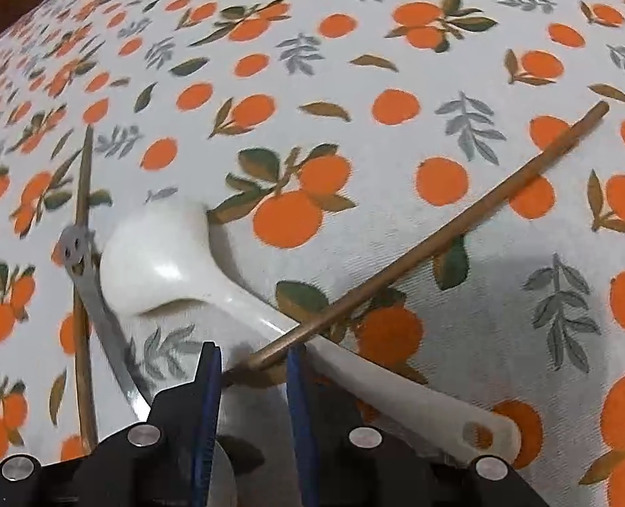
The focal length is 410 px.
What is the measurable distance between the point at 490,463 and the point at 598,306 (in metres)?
0.07

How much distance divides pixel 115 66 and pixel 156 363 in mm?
225

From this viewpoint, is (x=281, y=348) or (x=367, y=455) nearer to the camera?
(x=367, y=455)

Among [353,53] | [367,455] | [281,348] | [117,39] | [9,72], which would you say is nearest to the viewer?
[367,455]

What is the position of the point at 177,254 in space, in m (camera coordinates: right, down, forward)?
(-0.049, 0.000, 0.144)

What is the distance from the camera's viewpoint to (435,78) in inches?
6.66

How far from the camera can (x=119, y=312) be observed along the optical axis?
6.09 inches

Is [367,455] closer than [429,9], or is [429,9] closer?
[367,455]

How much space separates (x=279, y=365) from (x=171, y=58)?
0.673 ft

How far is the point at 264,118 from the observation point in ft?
0.60

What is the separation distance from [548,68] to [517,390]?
0.468 feet

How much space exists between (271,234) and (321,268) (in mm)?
25

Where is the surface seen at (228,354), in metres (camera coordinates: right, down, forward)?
(-0.029, 0.035, 0.138)

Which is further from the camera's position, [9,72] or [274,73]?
[9,72]

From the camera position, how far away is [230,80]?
0.670 ft

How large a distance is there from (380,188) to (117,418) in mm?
132

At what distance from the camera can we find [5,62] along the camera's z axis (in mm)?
368

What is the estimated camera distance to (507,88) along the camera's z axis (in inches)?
6.19

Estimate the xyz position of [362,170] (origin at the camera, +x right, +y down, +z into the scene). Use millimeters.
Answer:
(20, -32, 157)

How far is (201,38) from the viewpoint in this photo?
0.766 ft

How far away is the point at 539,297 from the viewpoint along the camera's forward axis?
120 mm

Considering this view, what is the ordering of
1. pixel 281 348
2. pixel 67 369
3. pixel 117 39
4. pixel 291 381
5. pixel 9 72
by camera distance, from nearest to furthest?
pixel 291 381 → pixel 281 348 → pixel 67 369 → pixel 117 39 → pixel 9 72

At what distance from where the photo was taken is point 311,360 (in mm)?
126
